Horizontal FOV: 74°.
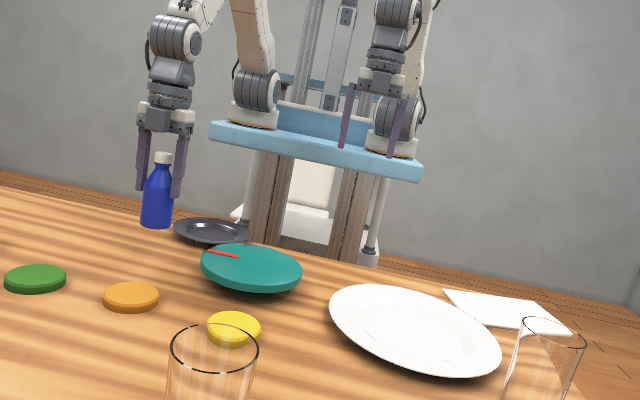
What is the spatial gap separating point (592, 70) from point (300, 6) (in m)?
2.19

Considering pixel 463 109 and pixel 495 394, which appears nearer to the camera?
pixel 495 394

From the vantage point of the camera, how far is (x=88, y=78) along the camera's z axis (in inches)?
135.46

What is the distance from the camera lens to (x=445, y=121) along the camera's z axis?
325.7cm

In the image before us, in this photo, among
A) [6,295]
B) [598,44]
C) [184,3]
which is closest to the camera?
[6,295]

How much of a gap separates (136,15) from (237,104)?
277.8 centimetres

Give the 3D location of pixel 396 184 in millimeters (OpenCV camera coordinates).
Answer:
(609, -123, 3387)

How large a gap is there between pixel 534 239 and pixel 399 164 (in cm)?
281.8

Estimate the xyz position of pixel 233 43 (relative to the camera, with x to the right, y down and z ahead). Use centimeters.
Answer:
(-66.7, -120.8, 328.3)

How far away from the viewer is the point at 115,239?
0.83m

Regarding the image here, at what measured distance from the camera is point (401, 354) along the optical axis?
1.968 feet

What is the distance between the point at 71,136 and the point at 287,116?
121.39 inches

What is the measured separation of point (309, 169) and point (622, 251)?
2.64 meters

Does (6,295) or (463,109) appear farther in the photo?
(463,109)

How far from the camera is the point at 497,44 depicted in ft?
10.22

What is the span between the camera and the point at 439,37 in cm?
314.1

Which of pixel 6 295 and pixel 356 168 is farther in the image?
pixel 356 168

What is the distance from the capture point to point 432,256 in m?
3.48

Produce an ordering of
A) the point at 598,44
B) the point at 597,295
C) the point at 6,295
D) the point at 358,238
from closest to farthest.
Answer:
the point at 6,295 < the point at 358,238 < the point at 598,44 < the point at 597,295

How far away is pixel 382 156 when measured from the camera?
3.401 ft

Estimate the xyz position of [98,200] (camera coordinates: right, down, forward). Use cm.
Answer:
(-175.6, 0.4, 337.4)

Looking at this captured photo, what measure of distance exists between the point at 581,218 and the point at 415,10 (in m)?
3.23

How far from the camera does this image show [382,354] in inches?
23.09
